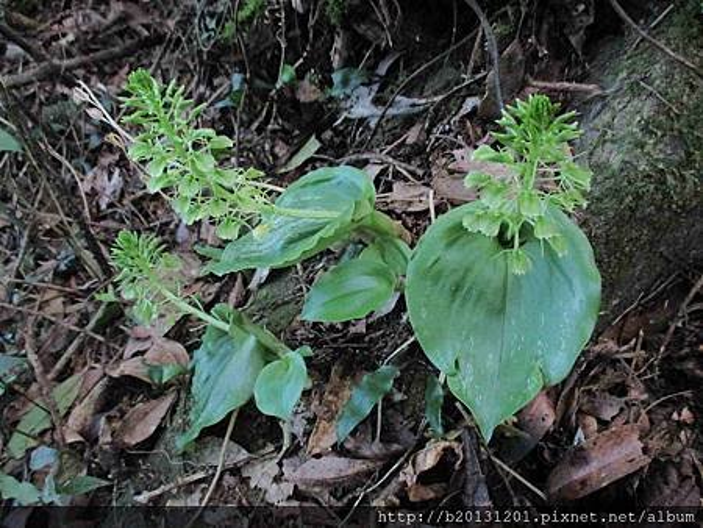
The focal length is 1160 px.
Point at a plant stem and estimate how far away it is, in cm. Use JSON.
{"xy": [225, 325], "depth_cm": 65.0}
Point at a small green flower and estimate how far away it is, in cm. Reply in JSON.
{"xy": [530, 180], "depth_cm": 51.4}
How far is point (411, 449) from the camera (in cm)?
60.8
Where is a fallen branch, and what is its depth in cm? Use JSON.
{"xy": [566, 86], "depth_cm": 67.2}
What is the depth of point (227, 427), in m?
0.670
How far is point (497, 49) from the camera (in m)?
0.694
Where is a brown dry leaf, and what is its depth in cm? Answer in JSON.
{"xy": [597, 463], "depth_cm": 58.3}
